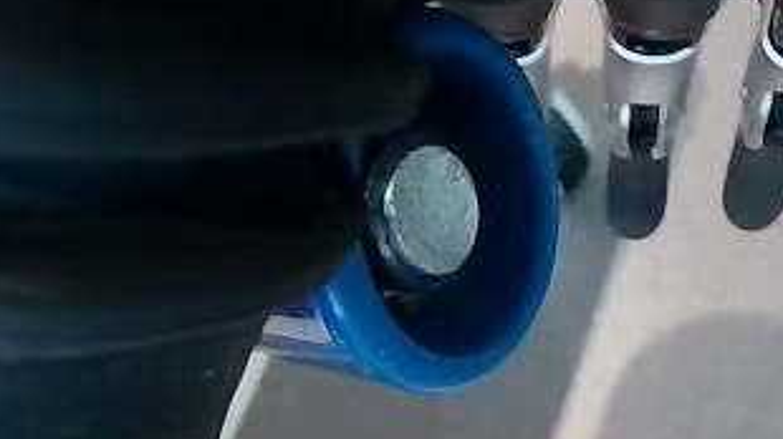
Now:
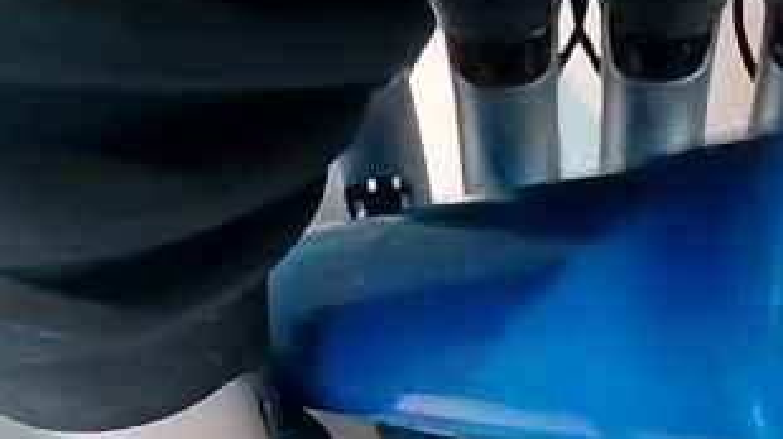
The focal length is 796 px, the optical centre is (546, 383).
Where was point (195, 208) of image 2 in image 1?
on the gripper
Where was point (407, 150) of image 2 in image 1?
moved
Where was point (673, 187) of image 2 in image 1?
on the gripper
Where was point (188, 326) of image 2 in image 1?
on the gripper
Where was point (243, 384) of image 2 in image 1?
on the gripper
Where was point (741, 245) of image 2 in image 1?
moved
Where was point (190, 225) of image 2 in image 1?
on the gripper
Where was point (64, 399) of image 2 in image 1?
on the gripper
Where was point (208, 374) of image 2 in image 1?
on the gripper
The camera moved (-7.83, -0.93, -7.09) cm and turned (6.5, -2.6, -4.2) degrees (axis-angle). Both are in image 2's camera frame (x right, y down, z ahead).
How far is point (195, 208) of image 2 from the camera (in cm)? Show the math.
In image 1: it moves with the camera, so can't triangulate
Depth ≈ 6.7 cm
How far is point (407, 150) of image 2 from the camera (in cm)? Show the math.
In image 1: it moved, so can't triangulate
Depth ≈ 15.0 cm
